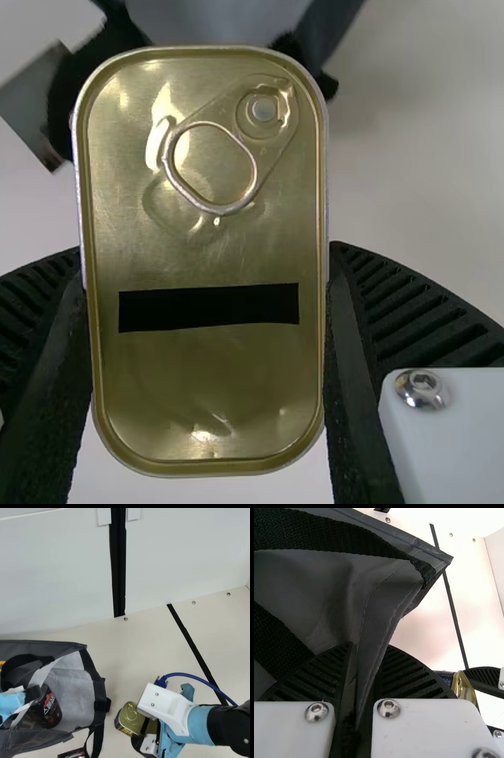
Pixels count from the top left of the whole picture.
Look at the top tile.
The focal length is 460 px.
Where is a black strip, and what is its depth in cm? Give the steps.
Position in the image: (209, 308)
Endpoints: (119, 311), (298, 303)
Size in the image = √((298 − 119)² + (311 − 303)²) = 179 px
True size ≈ 4.0 cm
Distance from the camera = focal length × true size / size in the image = 460 × 4.0 / 179 = 10.3 cm
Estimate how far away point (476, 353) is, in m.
0.076
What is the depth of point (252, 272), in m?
0.104
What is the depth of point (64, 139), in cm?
28.1
